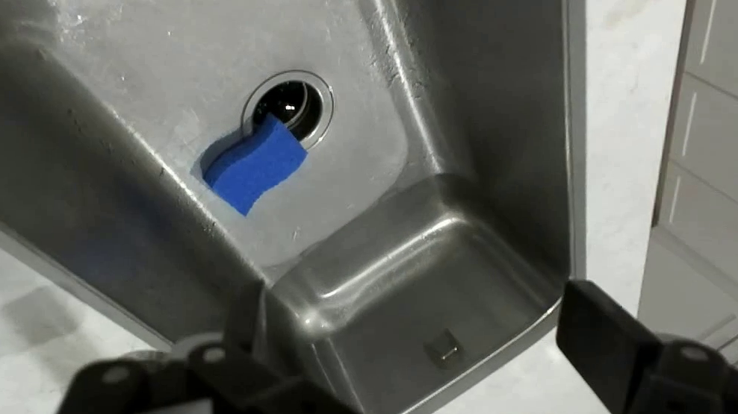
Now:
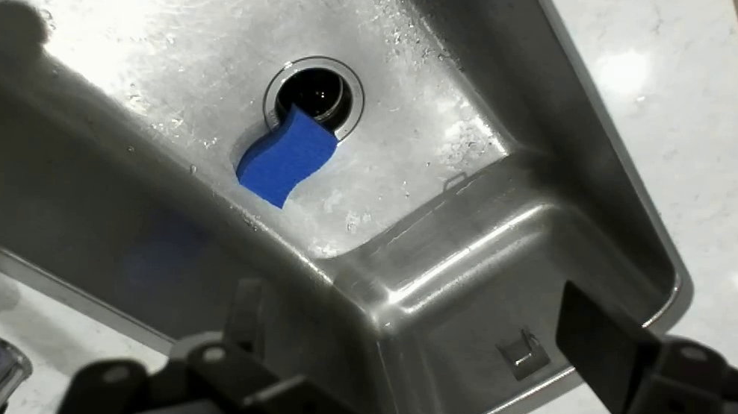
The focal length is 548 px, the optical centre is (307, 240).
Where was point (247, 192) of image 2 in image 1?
[217, 198]
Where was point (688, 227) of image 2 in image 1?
[597, 240]
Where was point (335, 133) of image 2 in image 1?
[301, 143]
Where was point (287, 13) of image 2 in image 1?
[286, 26]
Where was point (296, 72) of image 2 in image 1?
[278, 84]
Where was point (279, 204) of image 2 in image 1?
[244, 212]
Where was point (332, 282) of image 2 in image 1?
[272, 287]
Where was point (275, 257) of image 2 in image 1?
[227, 265]
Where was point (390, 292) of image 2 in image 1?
[321, 297]
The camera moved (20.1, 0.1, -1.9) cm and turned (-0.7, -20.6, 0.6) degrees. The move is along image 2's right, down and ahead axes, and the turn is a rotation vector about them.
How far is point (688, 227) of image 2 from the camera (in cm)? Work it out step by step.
Same point in image 1: (597, 240)
Lens distortion: small
Without the rotation = (597, 240) rotated by (0.7, 20.6, -0.6) degrees = (926, 227)
Disparity in x = 926 − 688 = 238 px
Pixels from centre = 926 − 307 = 619 px
Depth = (focal length × move right − pixels from centre × move ahead) / disparity = (548 × 20.1 − 619 × (-1.9)) / 238 = (11014.8 − (-1176.1)) / 238 = 12190.9 / 238 = 51.2 cm
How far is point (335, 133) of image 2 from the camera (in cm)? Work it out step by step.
Same point in image 1: (301, 143)
Lens distortion: small
Without the rotation = (301, 143) rotated by (0.7, 20.6, -0.6) degrees = (505, 129)
Disparity in x = 505 − 335 = 170 px
Pixels from centre = 505 − 307 = 198 px
Depth = (focal length × move right − pixels from centre × move ahead) / disparity = (548 × 20.1 − 198 × (-1.9)) / 170 = (11014.8 − (-376.2)) / 170 = 11391 / 170 = 67.0 cm
